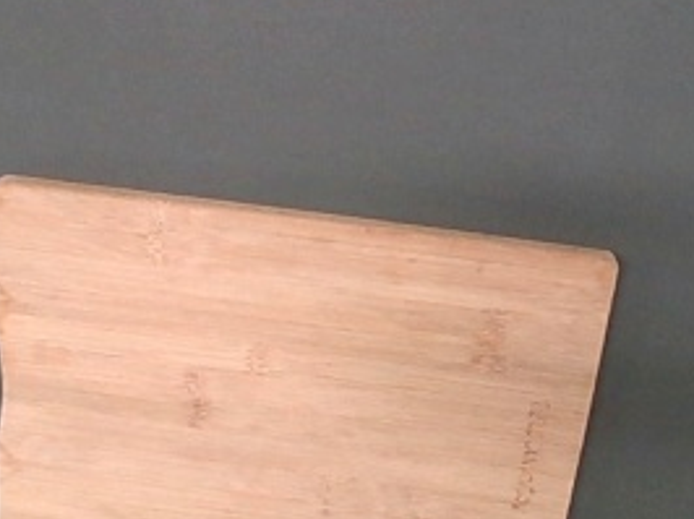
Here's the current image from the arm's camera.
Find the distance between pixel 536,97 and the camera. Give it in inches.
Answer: 19.9 inches
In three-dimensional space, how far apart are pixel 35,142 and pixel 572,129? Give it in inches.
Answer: 11.0 inches
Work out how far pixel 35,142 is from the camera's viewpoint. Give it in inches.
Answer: 21.1 inches
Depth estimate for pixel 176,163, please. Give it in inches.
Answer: 21.0 inches
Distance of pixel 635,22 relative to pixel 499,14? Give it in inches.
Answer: 2.6 inches
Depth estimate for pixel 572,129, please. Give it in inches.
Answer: 20.0 inches
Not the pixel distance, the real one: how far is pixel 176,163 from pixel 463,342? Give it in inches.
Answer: 7.0 inches
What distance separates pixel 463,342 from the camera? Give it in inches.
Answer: 21.1 inches
